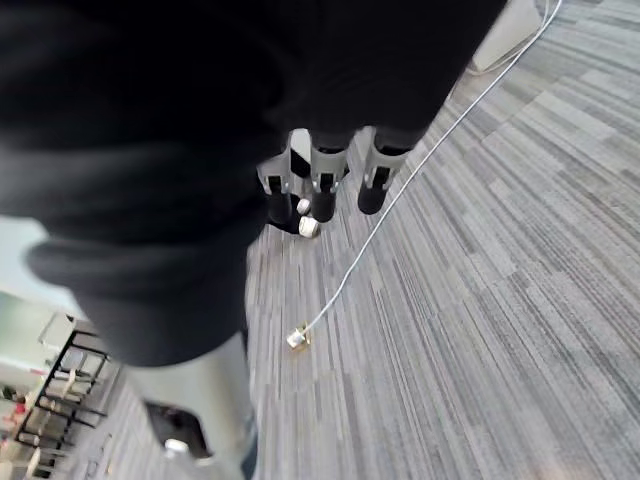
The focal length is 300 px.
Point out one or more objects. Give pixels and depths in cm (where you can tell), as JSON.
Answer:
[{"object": "carpet floor", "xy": [480, 301], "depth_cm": 66.4}, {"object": "white cable", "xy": [350, 268]}]

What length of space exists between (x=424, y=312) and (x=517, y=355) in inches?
8.92

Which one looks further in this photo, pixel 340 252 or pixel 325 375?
pixel 340 252

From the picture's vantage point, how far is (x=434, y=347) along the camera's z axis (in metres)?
0.693

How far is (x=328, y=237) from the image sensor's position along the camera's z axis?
1.308 meters

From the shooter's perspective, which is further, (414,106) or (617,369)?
(617,369)

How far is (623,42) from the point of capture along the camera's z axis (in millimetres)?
685

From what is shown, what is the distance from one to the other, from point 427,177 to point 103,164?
42.26 inches

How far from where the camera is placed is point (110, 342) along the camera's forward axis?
1.95 inches

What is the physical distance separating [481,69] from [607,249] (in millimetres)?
821

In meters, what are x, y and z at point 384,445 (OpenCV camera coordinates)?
(0.164, 0.429, 0.674)

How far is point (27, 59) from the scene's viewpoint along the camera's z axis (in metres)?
0.033

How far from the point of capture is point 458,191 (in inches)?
34.10

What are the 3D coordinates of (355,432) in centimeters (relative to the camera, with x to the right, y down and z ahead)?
(11.0, 44.3, 74.6)

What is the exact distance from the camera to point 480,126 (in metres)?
0.922

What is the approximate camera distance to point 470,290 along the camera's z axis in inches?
27.30

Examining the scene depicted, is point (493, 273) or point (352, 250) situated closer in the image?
point (493, 273)

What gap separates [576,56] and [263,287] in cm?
142.1
